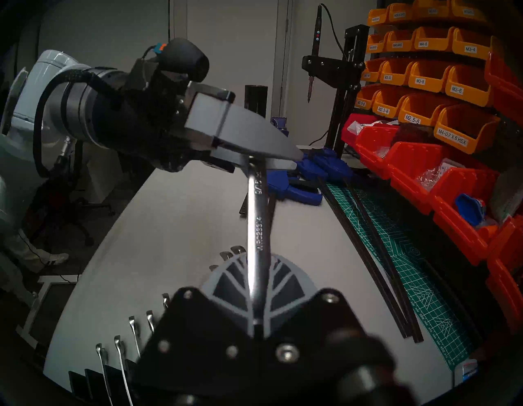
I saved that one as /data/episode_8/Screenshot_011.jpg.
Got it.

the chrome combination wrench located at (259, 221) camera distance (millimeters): 121
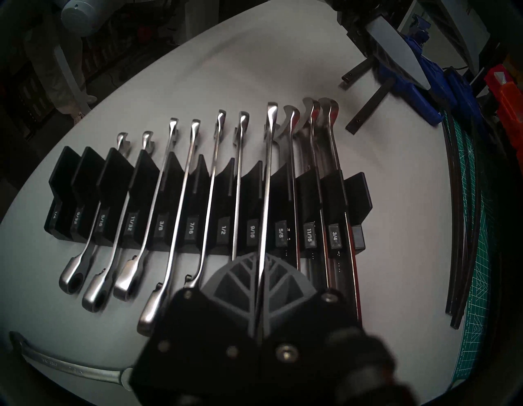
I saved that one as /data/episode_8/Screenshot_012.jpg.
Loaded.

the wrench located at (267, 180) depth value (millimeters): 131
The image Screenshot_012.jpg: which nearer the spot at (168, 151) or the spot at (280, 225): spot at (280, 225)
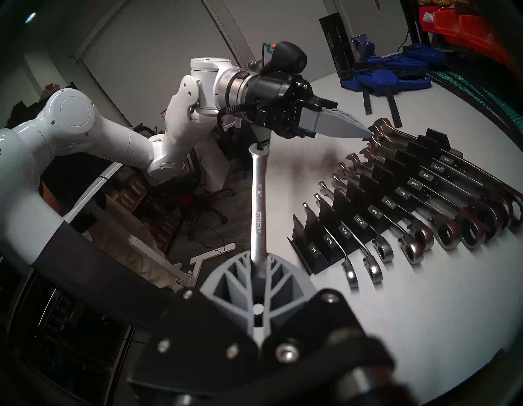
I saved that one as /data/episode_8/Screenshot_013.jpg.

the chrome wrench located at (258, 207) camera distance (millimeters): 133
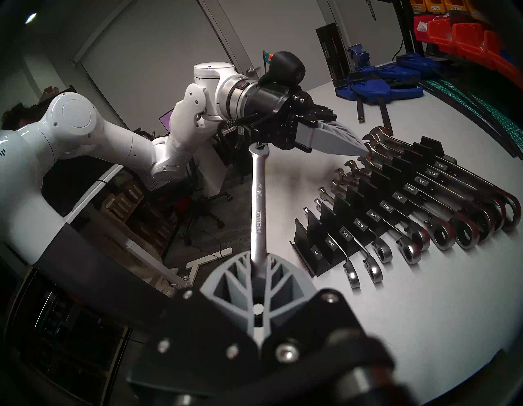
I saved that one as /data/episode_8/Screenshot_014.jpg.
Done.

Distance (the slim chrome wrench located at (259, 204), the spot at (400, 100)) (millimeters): 461
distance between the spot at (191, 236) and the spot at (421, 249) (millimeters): 2046
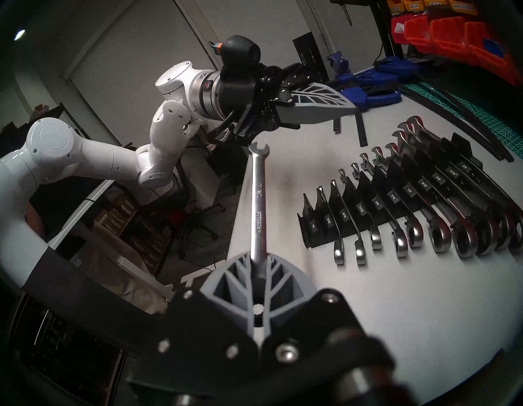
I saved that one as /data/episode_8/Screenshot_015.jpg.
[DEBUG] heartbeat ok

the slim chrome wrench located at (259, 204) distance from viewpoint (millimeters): 129
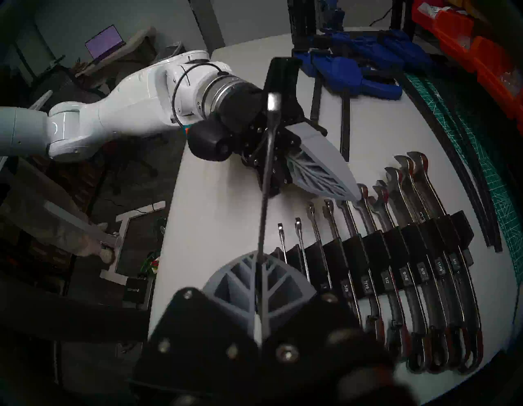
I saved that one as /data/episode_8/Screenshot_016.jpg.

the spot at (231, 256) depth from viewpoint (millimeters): 227
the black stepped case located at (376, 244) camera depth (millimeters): 169
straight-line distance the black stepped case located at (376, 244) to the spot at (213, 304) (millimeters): 158
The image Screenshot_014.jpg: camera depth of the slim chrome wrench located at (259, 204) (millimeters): 141
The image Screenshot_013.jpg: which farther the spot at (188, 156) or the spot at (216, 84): spot at (188, 156)
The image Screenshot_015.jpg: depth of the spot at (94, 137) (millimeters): 2296
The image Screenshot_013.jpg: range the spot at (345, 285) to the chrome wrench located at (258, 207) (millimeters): 122
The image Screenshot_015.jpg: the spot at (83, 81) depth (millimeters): 2014
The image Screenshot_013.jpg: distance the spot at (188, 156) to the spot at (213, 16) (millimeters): 1441
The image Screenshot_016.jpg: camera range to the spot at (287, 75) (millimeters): 153
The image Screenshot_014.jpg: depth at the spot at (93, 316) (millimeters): 1260
